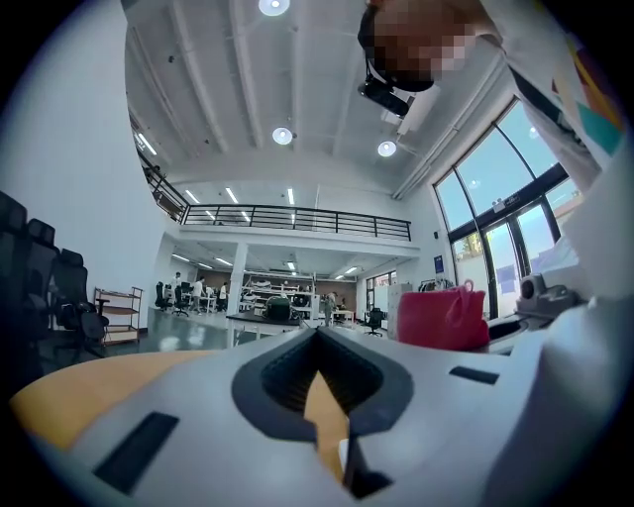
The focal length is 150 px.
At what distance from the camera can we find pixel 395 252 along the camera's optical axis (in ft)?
13.660

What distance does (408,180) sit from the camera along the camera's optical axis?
4054 millimetres

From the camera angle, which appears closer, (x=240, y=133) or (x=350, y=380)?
(x=350, y=380)

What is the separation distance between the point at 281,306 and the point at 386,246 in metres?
3.650

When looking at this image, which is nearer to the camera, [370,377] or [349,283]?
[370,377]

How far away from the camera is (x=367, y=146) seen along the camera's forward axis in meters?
3.716

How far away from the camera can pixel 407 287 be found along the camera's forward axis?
13.937 feet

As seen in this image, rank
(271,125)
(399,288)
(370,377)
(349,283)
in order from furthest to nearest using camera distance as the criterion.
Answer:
(349,283) > (399,288) > (271,125) > (370,377)

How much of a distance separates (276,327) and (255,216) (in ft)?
11.807

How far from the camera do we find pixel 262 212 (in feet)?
13.948

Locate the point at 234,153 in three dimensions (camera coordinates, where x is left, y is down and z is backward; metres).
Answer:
(2.503, -3.098, -3.748)

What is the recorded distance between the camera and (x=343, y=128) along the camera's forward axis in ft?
10.543

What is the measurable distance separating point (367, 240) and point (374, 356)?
4.272m

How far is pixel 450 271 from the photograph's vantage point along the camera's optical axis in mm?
3058

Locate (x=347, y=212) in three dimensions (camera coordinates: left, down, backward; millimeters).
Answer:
(-981, -1320, -4521)

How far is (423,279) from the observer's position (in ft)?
12.661

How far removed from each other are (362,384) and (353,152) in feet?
17.034
